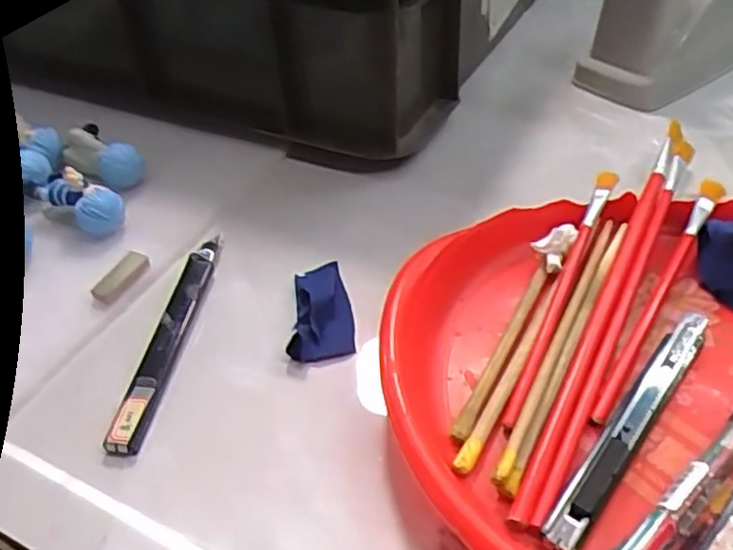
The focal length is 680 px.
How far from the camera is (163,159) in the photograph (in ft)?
1.619

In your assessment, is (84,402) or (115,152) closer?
(84,402)

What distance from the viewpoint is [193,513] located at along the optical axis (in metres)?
0.279

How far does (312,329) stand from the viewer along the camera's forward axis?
33.2cm

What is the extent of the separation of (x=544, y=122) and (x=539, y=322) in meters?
0.209

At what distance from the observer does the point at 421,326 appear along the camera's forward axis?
12.24 inches

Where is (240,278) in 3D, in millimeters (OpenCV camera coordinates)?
(-70, 2, 378)

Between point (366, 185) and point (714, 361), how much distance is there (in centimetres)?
22.2

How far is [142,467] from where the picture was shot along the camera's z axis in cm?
29.4

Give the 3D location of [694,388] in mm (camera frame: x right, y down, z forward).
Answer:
(139, 48, 289)

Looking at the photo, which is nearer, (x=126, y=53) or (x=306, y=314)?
(x=306, y=314)

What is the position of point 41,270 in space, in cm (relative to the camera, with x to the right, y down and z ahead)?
(-18.3, -0.2, 38.2)

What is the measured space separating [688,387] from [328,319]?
0.539 feet

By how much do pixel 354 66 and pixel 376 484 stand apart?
0.239 m

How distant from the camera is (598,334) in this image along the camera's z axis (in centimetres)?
31.4

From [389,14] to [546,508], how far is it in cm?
25.3

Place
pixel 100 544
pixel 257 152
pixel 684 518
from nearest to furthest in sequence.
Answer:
pixel 684 518
pixel 100 544
pixel 257 152

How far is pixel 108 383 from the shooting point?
326 mm

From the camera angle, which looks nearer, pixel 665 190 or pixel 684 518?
pixel 684 518

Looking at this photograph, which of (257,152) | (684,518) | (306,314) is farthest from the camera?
(257,152)

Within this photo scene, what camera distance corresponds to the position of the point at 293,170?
1.500 feet

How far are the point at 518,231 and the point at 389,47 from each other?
0.122 metres

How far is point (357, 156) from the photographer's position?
17.30 inches
